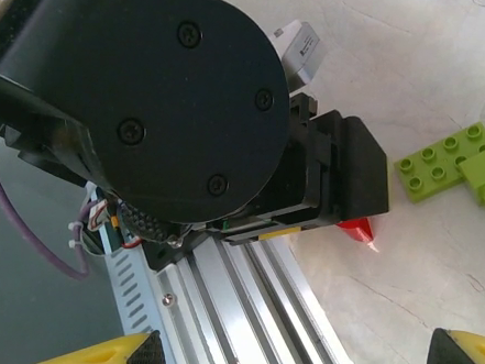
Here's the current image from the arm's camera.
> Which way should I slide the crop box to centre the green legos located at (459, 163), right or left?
Right.
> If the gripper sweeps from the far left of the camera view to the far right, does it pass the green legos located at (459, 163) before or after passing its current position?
After.
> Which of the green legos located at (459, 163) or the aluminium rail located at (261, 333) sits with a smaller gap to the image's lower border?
The aluminium rail.
